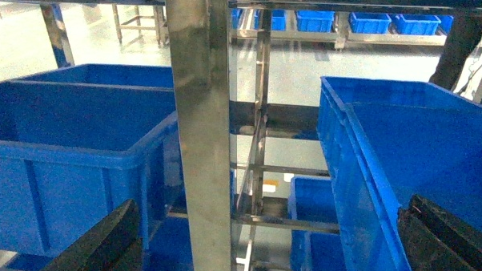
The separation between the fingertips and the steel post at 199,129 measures 5in.
